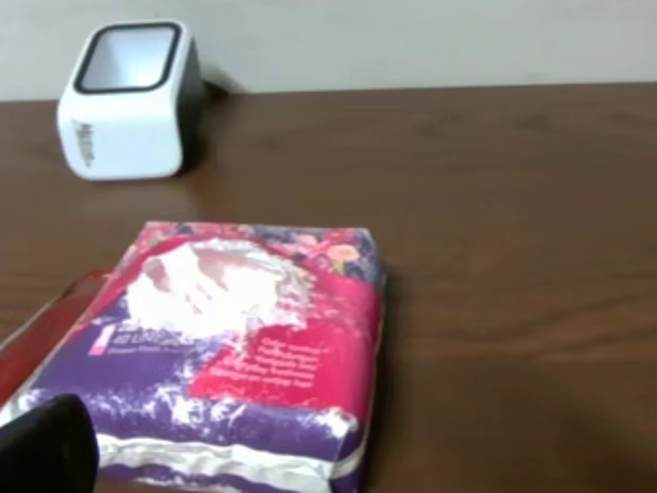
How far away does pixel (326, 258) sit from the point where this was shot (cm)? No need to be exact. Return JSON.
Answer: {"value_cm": 29}
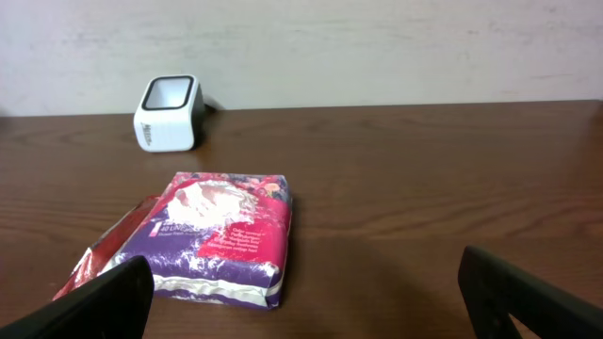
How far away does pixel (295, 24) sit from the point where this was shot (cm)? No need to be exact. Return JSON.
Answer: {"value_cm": 52}
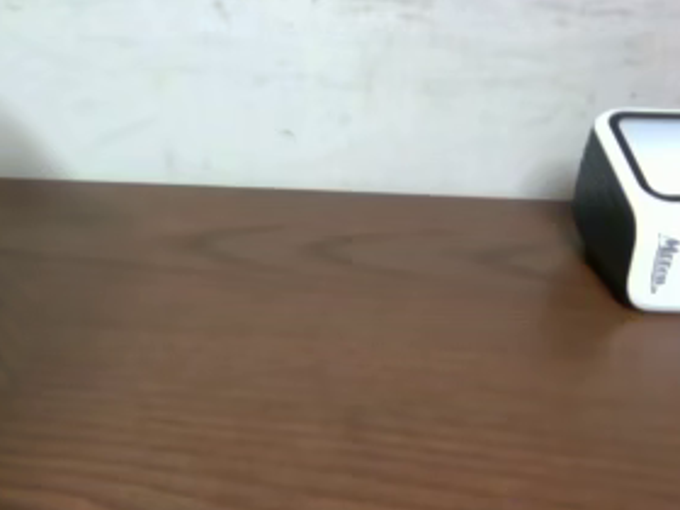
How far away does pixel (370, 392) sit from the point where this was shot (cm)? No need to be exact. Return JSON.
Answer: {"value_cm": 41}
